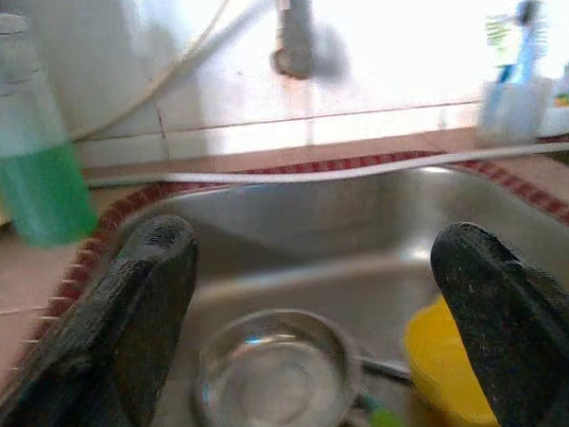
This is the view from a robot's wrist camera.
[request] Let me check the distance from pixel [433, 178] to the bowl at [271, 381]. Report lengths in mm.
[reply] 284 mm
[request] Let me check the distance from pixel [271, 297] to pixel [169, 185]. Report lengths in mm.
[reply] 178 mm
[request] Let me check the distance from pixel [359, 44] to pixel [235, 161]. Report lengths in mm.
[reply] 207 mm
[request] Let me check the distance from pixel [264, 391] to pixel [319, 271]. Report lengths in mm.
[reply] 166 mm
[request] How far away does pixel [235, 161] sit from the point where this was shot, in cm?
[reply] 47.5 cm
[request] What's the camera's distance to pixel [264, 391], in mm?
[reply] 367 mm
